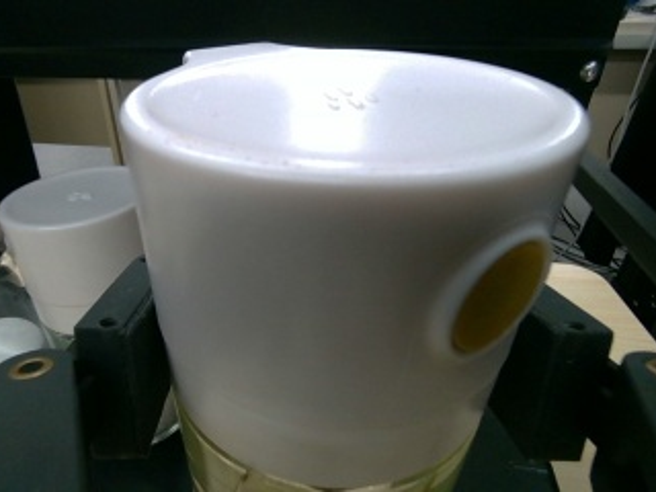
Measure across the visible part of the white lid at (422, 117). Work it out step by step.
Actual span ≈ 4.7 cm
Opposite edges: (128, 103), (584, 126)
Apparent span = √((584 − 128)² + (126 − 103)²) = 457 px
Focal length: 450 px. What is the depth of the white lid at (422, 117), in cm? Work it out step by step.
Depth = focal length × actual span ÷ apparent span = 450 × 4.7 ÷ 457 = 4.6 cm
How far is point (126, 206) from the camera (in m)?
0.16
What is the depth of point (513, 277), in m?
0.04
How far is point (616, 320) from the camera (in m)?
0.32
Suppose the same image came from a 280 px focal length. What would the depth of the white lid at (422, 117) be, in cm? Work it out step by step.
Depth = focal length × actual span ÷ apparent span = 280 × 4.7 ÷ 457 = 2.9 cm
